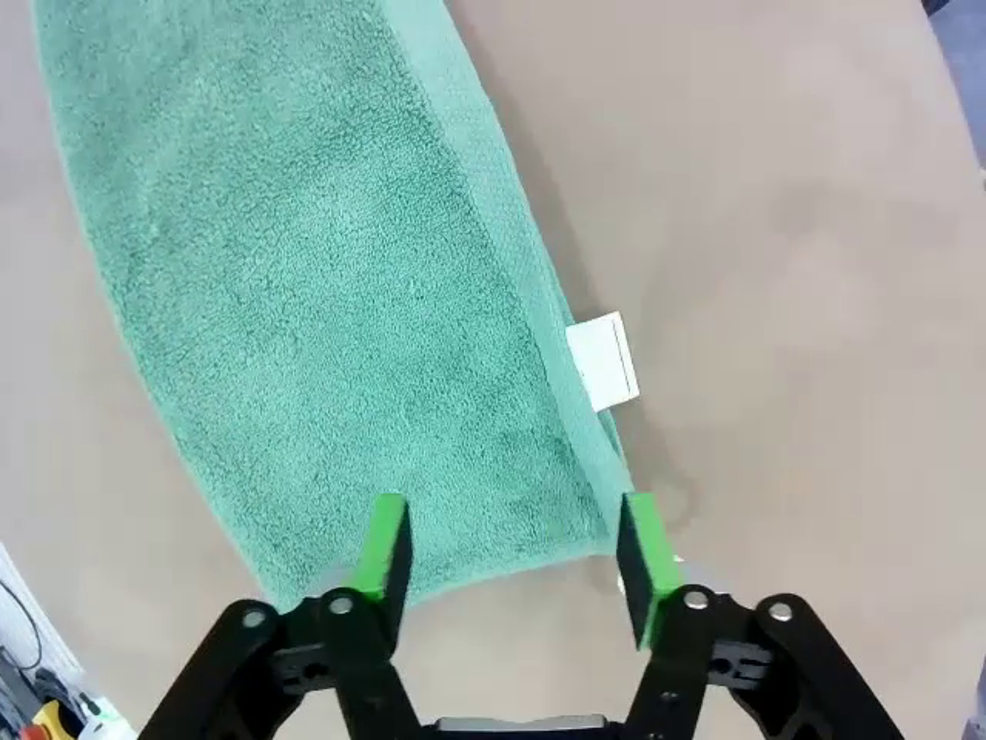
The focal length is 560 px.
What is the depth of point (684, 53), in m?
0.161
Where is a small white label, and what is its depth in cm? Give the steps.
Pixel: (596, 343)
Edges: (591, 320), (618, 402)
Span in pixels = sqrt((618 - 591)^2 + (402 - 320)^2) = 86 px
Physical span ≈ 3.1 cm
Distance = focal length * physical span / span in pixels = 560 * 3.1 / 86 = 20.2 cm
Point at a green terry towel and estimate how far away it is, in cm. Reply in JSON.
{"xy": [330, 278], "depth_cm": 19.5}
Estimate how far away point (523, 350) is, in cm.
18.9
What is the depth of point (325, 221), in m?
0.190
